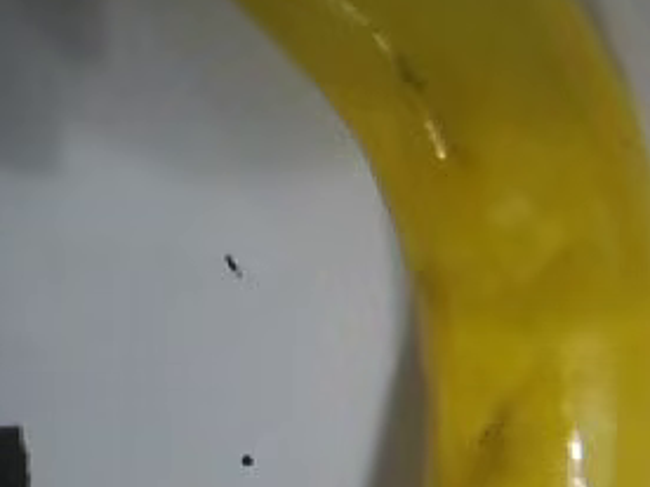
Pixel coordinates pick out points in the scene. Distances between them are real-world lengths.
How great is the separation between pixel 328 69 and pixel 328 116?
28 mm

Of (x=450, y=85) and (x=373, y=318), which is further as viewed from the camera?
(x=373, y=318)

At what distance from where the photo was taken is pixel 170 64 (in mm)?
183

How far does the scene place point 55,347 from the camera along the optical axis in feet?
0.637

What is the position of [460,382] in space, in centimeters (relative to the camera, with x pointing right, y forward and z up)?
(1.7, 15.4, -1.8)

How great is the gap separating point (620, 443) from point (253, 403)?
63 millimetres

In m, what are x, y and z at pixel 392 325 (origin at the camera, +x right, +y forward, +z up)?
(0.010, 0.186, -0.013)

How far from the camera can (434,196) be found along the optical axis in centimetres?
14.9

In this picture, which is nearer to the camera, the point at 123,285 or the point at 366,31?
the point at 366,31

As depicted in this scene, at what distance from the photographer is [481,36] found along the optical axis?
0.145 m

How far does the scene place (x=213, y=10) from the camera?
0.592 ft

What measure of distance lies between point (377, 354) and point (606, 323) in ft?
0.155

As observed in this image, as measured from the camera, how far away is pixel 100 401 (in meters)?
0.195

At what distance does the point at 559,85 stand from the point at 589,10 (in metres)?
0.031

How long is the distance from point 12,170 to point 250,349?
45mm

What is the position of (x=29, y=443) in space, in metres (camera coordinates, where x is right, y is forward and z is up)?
(-0.046, 0.198, -0.031)

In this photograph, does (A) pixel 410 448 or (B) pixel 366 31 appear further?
(A) pixel 410 448

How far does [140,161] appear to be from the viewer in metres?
0.187

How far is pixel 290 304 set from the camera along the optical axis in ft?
0.615

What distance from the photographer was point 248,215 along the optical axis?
0.186 meters
